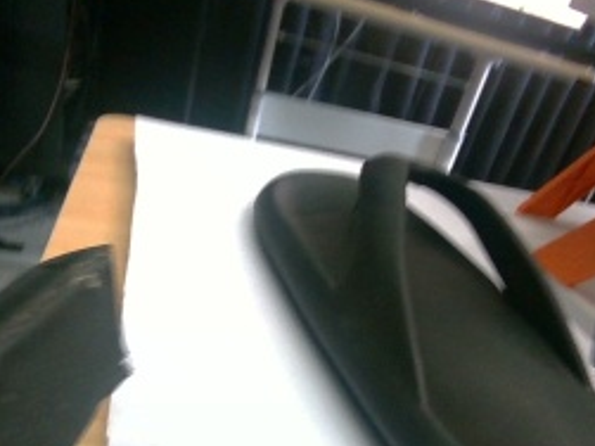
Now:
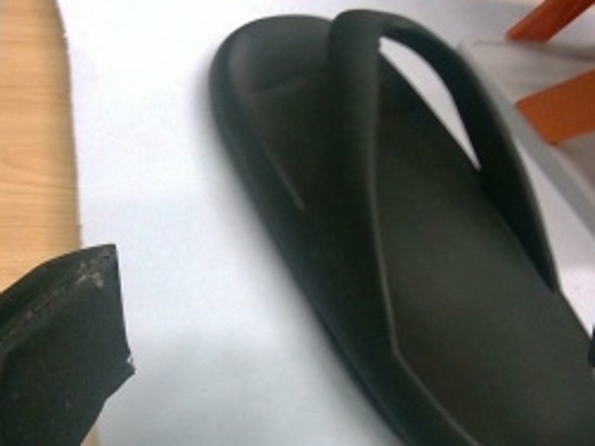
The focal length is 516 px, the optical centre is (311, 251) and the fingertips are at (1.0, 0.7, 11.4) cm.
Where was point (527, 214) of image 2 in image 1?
[550, 316]
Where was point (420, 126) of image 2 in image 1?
[448, 257]
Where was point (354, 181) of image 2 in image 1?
[386, 261]
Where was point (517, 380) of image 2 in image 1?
out of view
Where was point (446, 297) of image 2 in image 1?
[476, 378]
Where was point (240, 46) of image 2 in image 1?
[284, 184]
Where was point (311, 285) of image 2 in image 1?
[339, 355]
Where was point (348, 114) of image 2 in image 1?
[378, 215]
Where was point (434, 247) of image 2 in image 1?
[463, 340]
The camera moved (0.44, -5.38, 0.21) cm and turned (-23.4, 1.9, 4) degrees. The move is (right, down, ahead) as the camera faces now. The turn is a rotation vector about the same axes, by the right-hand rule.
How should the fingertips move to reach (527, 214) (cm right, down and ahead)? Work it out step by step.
Same point in image 1: (550, 316)
Lens distortion: small
Without the rotation = (550, 316) rotated by (23.4, -1.9, -4) degrees = (535, 85)
Disparity in y = 85 - 214 = -129 px
Pixels from centre = 85 - 251 = -166 px
Depth = (focal length * move down - pixels from centre * move ahead) / disparity = (516 * (-5.38) - (-166) * 0.21) / (-129) = (-2776.08 - (-34.86)) / (-129) = -2741.22 / (-129) = 21.2 cm
Right of the camera = (x - centre x) * depth / focal length = (527 - 311) * 21.2 / 516 = 8.9 cm
Down from the camera = (y - centre y) * depth / focal length = (214 - 251) * 21.2 / 516 = -1.5 cm
From the fingertips = (right, down, depth) - fingertips = (8.9, -1.5, 21.2) - (1.0, 0.7, 11.4) = (7.9, -2.2, 9.8) cm
Between the fingers? no
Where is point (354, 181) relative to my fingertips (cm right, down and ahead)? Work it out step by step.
Same point in image 1: (386, 261)
Lens distortion: small
Without the rotation = (386, 261) rotated by (23.4, -1.9, -4) degrees = (367, 35)
Disparity in y = 35 - 181 = -146 px
Pixels from centre = 35 - 251 = -216 px
Depth = (focal length * move down - pixels from centre * move ahead) / disparity = (516 * (-5.38) - (-216) * 0.21) / (-146) = (-2776.08 - (-45.36)) / (-146) = -2730.72 / (-146) = 18.7 cm
Right of the camera = (x - centre x) * depth / focal length = (354 - 311) * 18.7 / 516 = 1.6 cm
Down from the camera = (y - centre y) * depth / focal length = (181 - 251) * 18.7 / 516 = -2.5 cm
From the fingertips = (right, down, depth) - fingertips = (1.6, -2.5, 18.7) - (1.0, 0.7, 11.4) = (0.6, -3.2, 7.3) cm
Between the fingers? no
